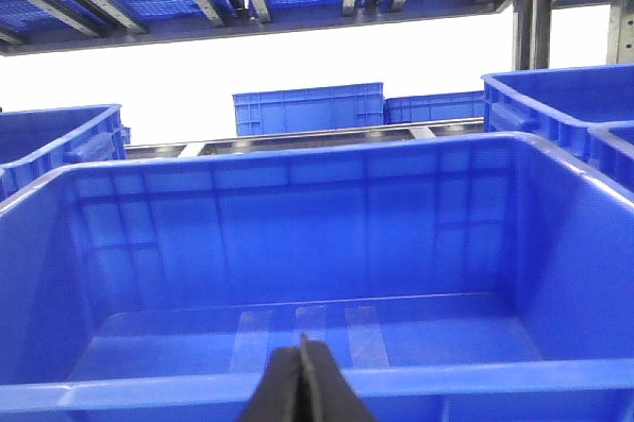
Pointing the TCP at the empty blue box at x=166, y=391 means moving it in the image down.
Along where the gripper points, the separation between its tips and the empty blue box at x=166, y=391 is 6.3 cm.
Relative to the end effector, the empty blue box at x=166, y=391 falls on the left.
